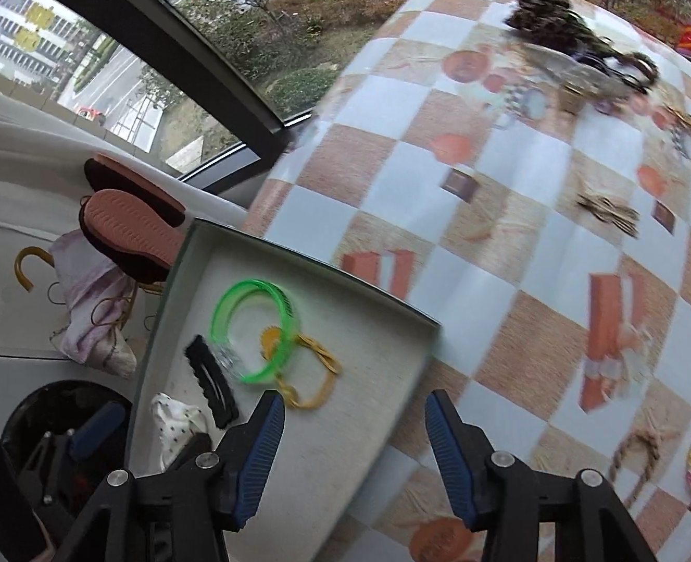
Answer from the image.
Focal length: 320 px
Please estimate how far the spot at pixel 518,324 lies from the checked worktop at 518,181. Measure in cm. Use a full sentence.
The distance separating the spot at pixel 518,324 and the checked worktop at 518,181 is roughly 10.4 cm.
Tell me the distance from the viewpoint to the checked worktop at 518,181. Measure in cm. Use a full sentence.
Seen from the camera, the checked worktop at 518,181 lies at a depth of 20.0 cm.
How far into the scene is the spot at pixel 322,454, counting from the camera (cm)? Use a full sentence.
The photo places the spot at pixel 322,454 at a depth of 20.1 cm.
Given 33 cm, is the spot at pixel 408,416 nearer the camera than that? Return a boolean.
True
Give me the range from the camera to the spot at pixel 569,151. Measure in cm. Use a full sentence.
The spot at pixel 569,151 lies at roughly 19.1 cm from the camera.
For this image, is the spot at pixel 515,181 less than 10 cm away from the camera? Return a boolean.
False
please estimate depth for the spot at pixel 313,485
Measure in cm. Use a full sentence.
From where the picture was taken, the spot at pixel 313,485 is about 19.8 cm away.
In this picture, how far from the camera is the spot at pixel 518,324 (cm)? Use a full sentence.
The spot at pixel 518,324 has a depth from the camera of 18.3 cm.
